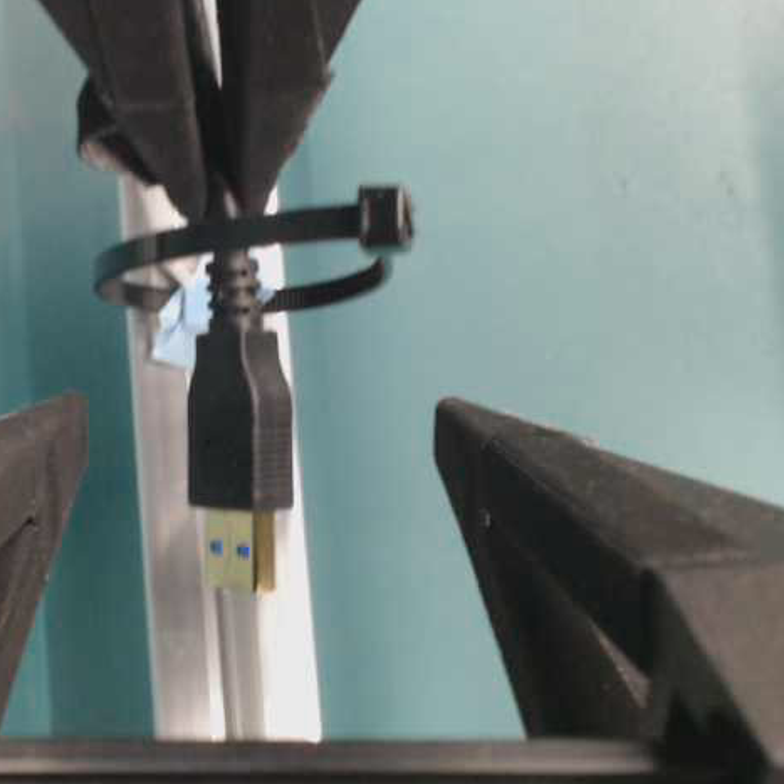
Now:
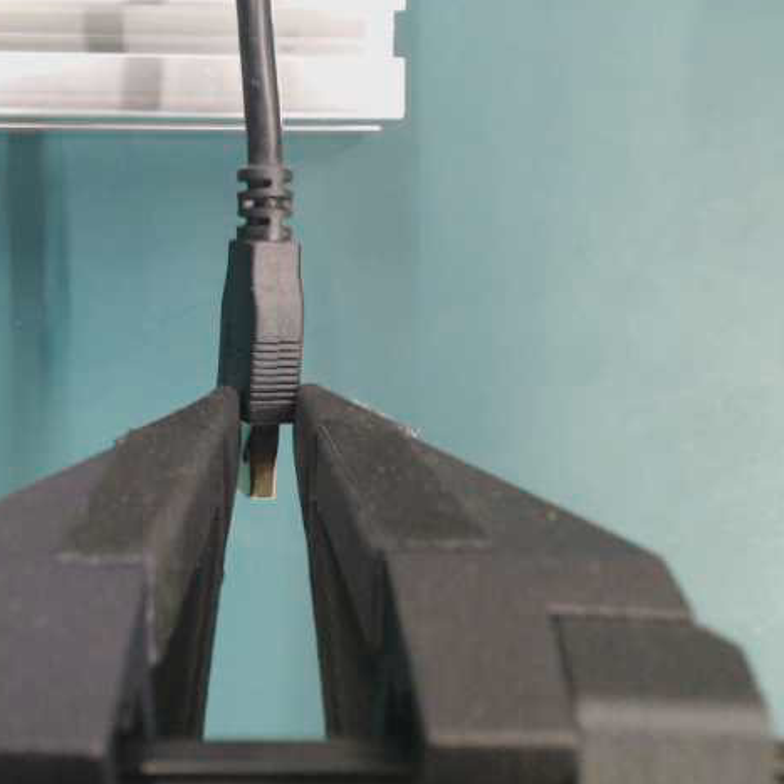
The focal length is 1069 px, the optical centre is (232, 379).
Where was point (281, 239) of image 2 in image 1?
moved
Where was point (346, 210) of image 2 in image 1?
out of view
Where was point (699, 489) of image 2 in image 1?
out of view
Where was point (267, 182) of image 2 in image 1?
moved
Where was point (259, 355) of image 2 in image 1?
moved
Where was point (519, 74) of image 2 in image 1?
out of view
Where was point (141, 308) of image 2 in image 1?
out of view
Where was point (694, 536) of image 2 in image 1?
out of view
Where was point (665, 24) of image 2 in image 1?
out of view
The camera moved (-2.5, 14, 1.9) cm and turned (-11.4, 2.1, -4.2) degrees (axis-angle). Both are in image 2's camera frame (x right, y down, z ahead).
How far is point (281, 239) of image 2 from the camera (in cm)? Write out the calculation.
Same point in image 1: it moved, so can't triangulate
Estimated depth ≈ 15.8 cm
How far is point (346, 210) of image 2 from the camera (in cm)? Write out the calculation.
Same point in image 1: out of view, so can't triangulate
Estimated depth ≈ 21.6 cm
